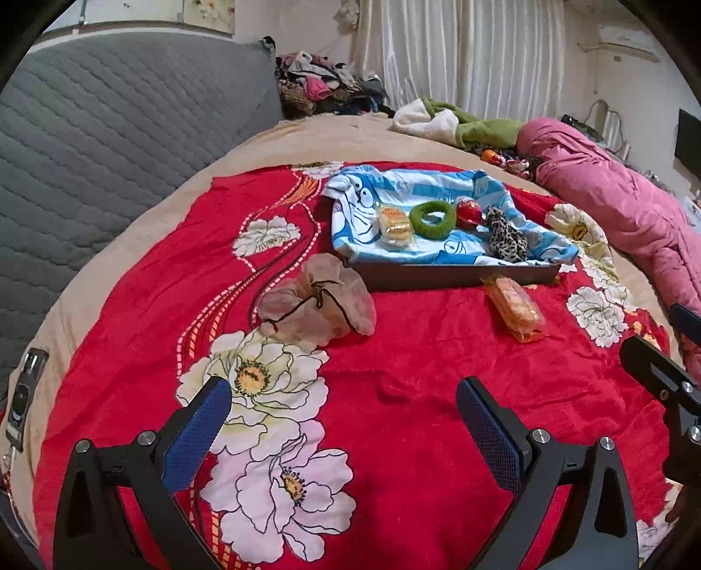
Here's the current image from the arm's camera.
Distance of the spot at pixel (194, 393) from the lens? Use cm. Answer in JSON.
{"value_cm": 18.5}
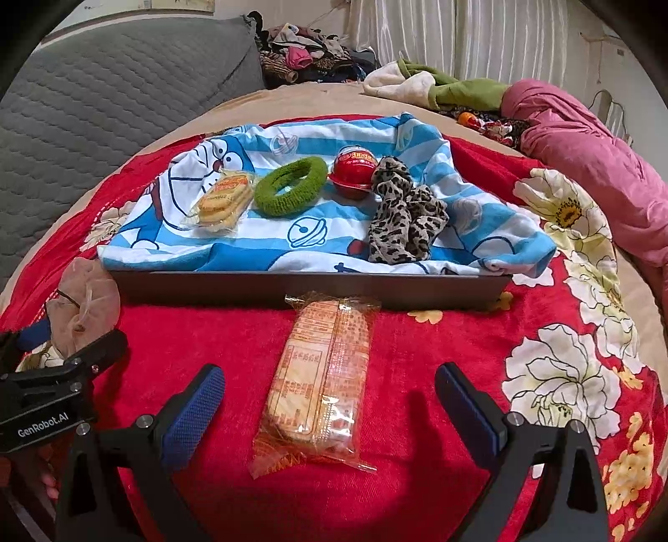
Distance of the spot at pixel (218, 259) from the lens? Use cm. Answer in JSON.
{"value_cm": 14.6}
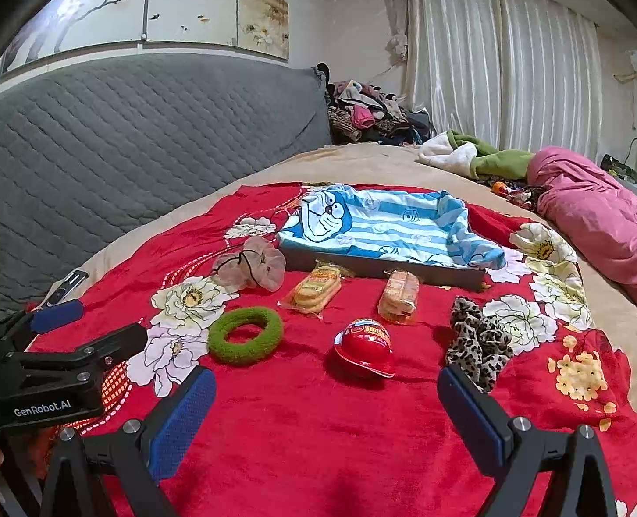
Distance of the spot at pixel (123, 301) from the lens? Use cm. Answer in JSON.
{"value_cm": 32.5}
